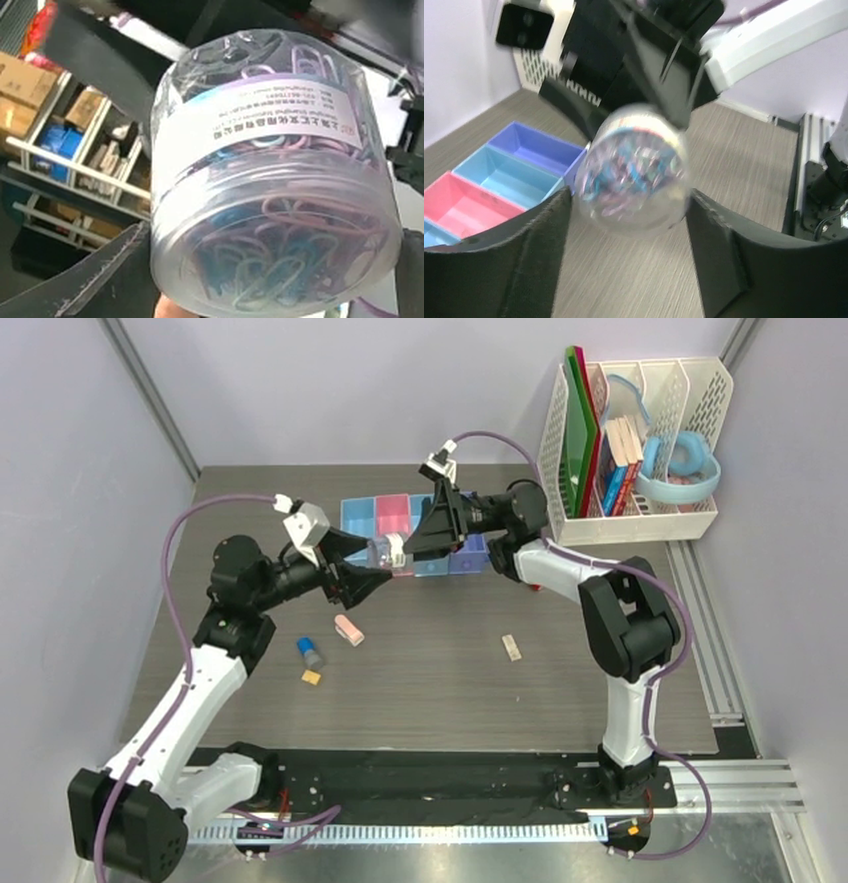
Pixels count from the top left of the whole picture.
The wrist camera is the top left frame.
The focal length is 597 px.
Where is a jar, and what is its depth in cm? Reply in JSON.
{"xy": [265, 178], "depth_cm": 12.1}
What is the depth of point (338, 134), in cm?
13.2
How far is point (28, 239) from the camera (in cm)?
370.2
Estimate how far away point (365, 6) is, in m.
0.148
